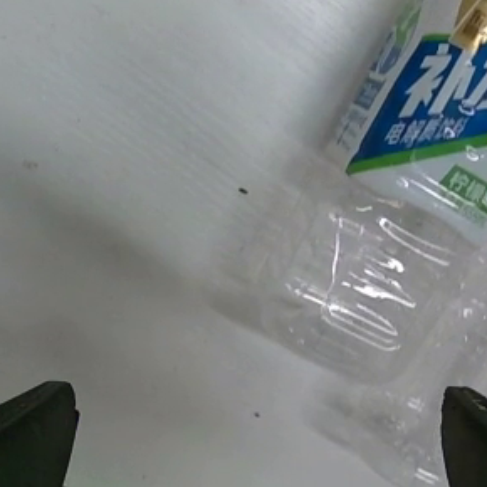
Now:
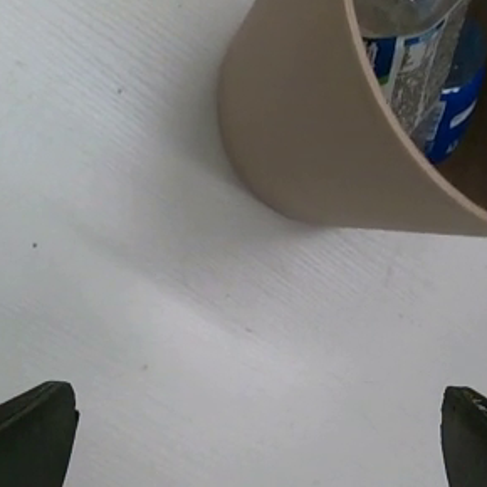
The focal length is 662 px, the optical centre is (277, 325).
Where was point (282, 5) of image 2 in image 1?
out of view
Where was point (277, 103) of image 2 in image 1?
out of view
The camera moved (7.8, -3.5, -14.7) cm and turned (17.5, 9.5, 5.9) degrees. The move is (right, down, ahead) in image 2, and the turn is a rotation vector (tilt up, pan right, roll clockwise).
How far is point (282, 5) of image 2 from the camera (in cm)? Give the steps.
Same point in image 1: out of view, so can't triangulate
Depth by eye ~ 26.8 cm
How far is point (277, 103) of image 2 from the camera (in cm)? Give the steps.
Same point in image 1: out of view, so can't triangulate
Depth by eye ~ 29.6 cm
